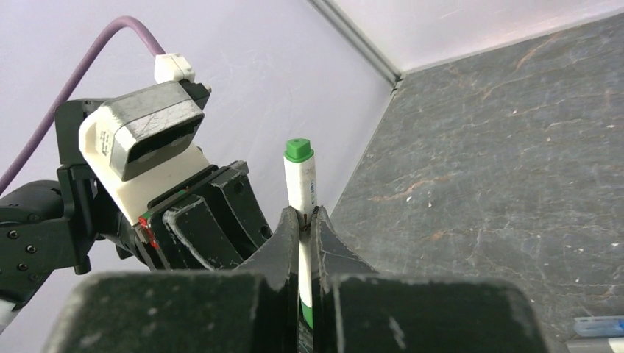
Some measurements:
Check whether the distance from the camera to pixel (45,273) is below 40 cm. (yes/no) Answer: Yes
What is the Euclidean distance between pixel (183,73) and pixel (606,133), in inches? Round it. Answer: About 18 in
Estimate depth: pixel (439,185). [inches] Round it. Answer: About 20 in
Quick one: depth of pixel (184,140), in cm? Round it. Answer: About 17 cm
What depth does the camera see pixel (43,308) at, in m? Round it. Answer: About 0.52 m
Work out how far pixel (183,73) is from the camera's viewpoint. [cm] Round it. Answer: About 16 cm
